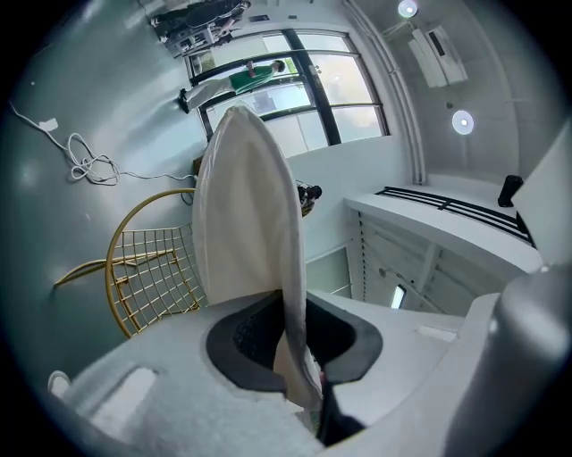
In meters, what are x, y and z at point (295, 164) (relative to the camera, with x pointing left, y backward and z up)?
(-0.146, -2.451, 1.196)

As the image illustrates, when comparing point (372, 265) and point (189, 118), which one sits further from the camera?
point (372, 265)

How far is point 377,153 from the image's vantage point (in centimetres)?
264.6

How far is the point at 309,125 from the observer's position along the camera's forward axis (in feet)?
8.317

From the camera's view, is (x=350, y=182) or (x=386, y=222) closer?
(x=386, y=222)

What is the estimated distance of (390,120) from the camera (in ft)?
8.225

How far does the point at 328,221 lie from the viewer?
9.606 ft

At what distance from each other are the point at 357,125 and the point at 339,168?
143.8cm

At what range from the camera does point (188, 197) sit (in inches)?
47.50

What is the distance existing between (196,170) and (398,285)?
3.458 metres

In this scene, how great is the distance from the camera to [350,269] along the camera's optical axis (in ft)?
11.854

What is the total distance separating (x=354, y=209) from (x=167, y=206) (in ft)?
10.368

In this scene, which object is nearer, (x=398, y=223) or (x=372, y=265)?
(x=398, y=223)

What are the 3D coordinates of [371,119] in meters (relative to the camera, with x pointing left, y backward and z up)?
(-2.189, -2.647, 2.835)

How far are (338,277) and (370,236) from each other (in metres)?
1.590

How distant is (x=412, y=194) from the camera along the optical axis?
2.163 m

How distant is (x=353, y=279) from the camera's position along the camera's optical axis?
146.97 inches
